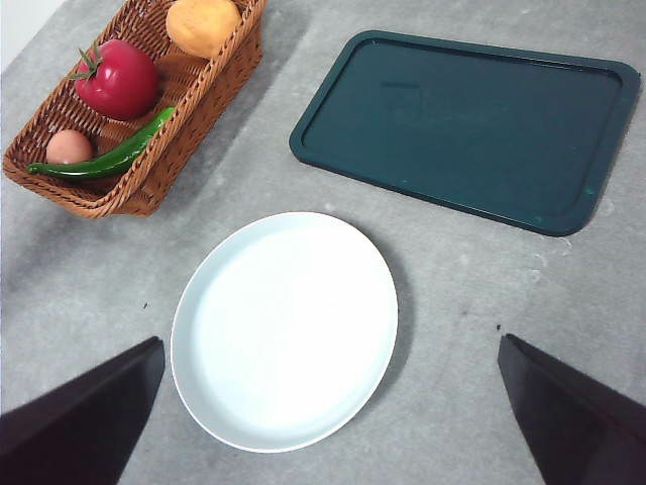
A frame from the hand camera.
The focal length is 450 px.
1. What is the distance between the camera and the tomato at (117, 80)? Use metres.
Its depth is about 0.474 m.
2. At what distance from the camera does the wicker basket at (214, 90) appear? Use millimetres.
Somewhere near 460 mm.
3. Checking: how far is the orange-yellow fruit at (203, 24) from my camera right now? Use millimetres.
It's about 464 mm away.
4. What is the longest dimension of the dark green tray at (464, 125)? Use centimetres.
Approximately 26.8 cm.
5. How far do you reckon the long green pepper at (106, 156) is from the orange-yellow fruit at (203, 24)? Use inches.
They're about 6.5 in apart.
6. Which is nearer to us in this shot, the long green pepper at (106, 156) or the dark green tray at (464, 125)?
It looks like the dark green tray is nearer.
